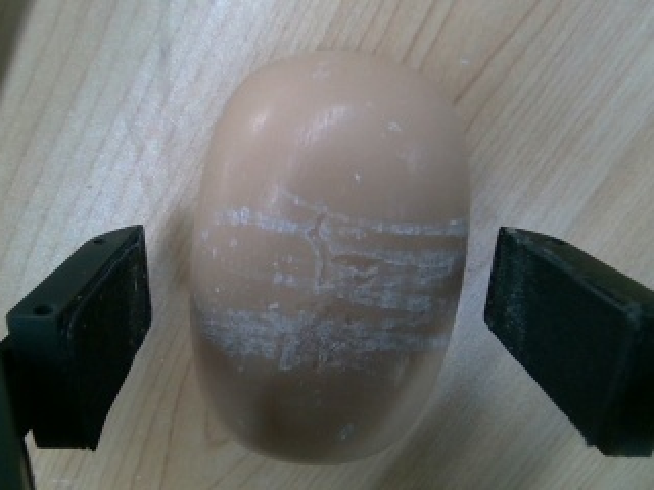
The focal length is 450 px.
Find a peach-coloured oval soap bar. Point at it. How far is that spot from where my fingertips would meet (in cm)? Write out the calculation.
Where the fingertips would meet: at (313, 253), depth ~ 11.2 cm
Peach-coloured oval soap bar: at (332, 213), depth ~ 8.2 cm
Ahead = object depth - fingertip depth = 8.2 - 11.2 = -3.0 cm
Right of the fingertips ~ 0.1 cm
Down from the fingertips ~ -0.8 cm
Total distance = sqrt(ahead**2 + right**2 + down**2) = sqrt((-3.0)**2 + 0.1**2 + (-0.8)**2) = 3.1 cm
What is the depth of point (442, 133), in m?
0.074
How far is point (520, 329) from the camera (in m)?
0.084
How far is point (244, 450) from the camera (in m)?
0.125
